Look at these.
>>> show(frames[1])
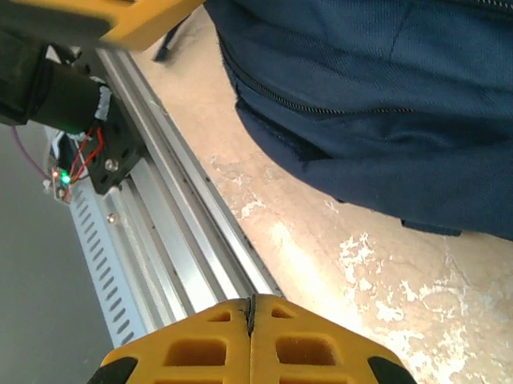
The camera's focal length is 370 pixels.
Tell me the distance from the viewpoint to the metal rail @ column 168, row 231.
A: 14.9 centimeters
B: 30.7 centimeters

B

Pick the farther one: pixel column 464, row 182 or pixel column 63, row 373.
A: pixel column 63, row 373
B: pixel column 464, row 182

A

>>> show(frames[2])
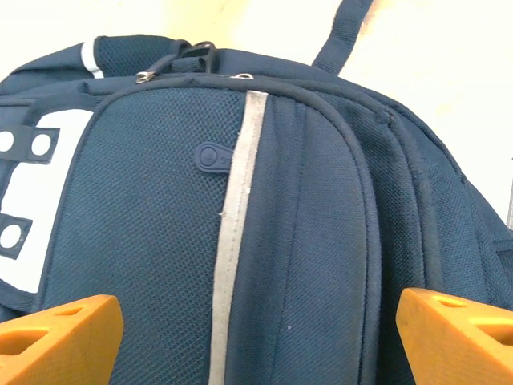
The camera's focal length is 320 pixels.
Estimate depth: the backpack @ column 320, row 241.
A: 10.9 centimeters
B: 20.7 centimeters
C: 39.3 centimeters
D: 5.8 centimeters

A

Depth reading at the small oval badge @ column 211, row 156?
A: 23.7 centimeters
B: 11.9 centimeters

B

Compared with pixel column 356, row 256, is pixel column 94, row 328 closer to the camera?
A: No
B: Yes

B

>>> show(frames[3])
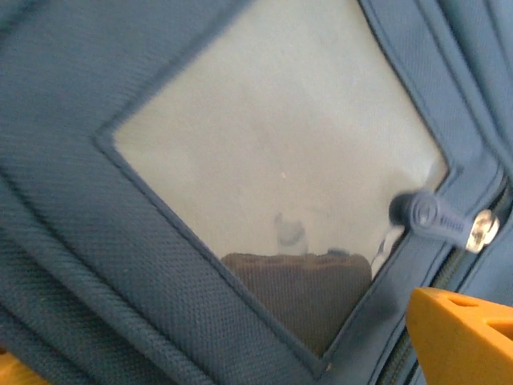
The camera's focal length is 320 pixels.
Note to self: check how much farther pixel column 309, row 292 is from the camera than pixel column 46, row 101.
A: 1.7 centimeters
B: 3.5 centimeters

B

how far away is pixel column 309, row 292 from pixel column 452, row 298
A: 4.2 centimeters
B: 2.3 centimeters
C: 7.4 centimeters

A

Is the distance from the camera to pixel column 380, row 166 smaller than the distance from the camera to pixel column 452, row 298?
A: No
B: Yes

A

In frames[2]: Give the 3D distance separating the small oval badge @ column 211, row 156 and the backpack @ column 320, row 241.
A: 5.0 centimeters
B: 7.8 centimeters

A

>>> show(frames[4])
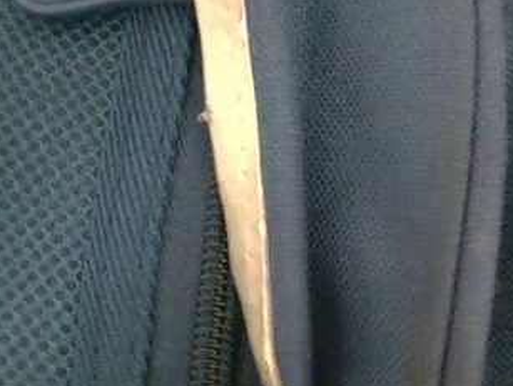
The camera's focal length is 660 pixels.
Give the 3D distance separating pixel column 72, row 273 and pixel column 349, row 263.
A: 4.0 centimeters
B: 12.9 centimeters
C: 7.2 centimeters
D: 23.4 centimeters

A

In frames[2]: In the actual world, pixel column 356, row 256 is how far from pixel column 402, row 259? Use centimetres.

1.6 centimeters

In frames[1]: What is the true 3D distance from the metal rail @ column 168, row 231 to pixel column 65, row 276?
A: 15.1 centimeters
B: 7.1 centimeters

A

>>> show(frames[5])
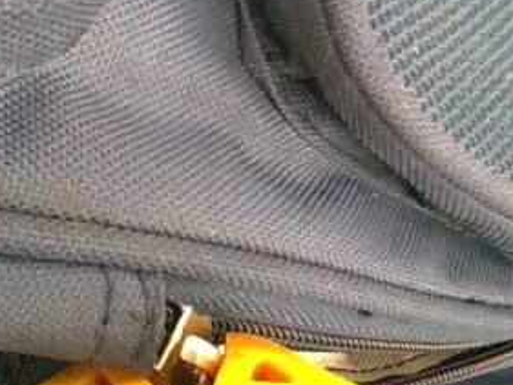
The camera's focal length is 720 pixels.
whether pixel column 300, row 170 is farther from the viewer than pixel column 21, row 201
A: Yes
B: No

A

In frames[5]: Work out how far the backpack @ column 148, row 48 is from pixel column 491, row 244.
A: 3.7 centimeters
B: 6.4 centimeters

B

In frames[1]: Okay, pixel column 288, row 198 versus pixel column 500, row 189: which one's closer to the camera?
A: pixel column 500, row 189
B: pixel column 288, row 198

A

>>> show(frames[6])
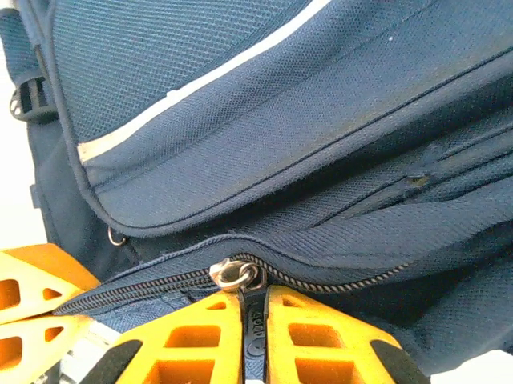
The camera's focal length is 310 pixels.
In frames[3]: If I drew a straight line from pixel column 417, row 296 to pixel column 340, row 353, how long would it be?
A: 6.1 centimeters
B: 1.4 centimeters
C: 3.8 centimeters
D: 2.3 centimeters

C

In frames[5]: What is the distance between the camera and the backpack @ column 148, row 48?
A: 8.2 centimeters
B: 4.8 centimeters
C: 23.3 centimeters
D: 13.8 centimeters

A

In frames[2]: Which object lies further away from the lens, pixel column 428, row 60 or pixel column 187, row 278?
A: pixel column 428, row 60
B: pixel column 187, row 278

A

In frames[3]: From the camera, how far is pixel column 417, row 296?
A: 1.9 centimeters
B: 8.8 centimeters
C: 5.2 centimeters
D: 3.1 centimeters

B

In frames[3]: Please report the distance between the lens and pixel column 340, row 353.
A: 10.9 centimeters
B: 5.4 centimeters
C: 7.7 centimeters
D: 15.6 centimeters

A

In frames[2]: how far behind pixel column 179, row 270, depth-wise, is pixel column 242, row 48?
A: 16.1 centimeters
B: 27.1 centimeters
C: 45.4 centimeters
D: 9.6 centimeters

A

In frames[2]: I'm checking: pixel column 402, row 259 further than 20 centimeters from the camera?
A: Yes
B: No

B

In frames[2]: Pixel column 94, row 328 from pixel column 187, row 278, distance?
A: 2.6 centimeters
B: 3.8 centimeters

B

